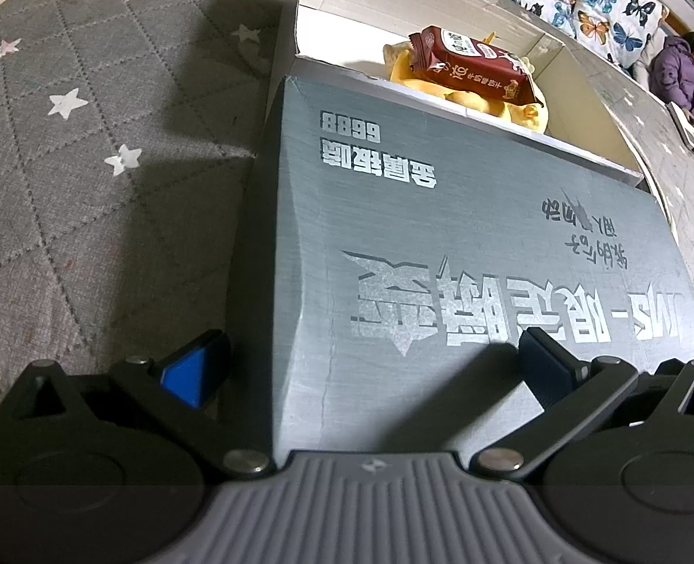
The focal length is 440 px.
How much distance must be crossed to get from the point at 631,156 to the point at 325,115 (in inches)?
9.90

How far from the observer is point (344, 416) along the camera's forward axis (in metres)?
0.114

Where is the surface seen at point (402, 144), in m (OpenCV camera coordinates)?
(0.022, -0.055, 0.168)

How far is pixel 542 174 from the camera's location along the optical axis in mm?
200

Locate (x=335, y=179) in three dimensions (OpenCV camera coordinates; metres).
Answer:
(-0.004, -0.036, 0.148)

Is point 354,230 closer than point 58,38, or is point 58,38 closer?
point 354,230

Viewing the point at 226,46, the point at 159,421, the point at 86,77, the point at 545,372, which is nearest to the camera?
the point at 159,421

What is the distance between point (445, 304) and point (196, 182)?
136 mm

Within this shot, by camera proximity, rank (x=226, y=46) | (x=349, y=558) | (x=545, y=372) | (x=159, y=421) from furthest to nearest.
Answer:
1. (x=226, y=46)
2. (x=545, y=372)
3. (x=159, y=421)
4. (x=349, y=558)

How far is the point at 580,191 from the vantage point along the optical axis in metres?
0.208

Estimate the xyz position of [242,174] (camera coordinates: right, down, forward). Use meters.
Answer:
(-0.054, -0.055, 0.215)

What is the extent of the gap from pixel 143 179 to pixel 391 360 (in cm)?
14.9

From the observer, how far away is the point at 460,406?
0.128m

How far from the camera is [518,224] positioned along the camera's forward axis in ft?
0.578

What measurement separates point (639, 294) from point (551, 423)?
0.552ft

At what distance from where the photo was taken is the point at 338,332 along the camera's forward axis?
0.412 feet

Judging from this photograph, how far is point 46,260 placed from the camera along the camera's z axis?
0.515 ft

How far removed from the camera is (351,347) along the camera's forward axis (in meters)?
0.125

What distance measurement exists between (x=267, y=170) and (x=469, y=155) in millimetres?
90

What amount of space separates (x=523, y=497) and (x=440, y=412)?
72 millimetres

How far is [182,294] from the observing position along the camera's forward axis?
0.177 m

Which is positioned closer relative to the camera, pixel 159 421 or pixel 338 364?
pixel 159 421

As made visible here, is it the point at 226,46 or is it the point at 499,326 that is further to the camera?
the point at 226,46
